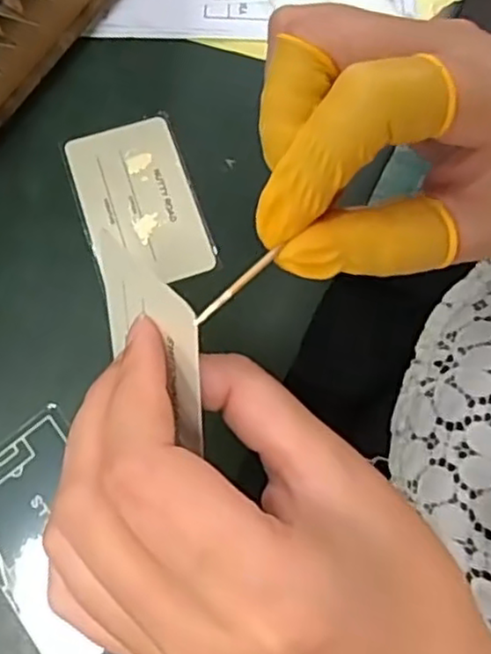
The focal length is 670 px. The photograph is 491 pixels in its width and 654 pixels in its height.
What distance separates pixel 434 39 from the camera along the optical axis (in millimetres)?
174

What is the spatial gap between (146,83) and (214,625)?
262 mm

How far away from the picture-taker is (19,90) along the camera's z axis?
0.979 feet

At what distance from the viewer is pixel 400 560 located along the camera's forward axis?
0.643 feet

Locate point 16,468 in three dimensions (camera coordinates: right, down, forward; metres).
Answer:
(-0.100, 0.057, 0.294)

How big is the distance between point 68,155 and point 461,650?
247mm

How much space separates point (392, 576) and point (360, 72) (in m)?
0.13

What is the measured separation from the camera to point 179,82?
338mm

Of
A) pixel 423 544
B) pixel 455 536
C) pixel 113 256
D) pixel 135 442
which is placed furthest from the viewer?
pixel 455 536

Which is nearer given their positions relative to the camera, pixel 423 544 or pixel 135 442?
pixel 135 442

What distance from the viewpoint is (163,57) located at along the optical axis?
0.34m

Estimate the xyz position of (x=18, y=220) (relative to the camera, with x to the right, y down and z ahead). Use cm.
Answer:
(-11.1, -5.3, 30.7)

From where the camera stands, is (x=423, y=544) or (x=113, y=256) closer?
(x=423, y=544)

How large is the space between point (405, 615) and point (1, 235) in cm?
22.2

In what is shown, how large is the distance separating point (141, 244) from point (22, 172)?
7.1cm

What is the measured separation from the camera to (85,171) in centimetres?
31.7

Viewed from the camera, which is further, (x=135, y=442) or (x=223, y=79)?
(x=223, y=79)

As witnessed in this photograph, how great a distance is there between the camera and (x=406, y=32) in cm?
17.1

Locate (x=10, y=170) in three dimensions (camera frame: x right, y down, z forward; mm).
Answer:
(-118, -79, 311)

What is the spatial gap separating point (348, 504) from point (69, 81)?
247 millimetres

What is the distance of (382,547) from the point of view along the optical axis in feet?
0.64

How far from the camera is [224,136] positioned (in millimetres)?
334

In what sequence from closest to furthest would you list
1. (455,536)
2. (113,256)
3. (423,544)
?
1. (423,544)
2. (113,256)
3. (455,536)
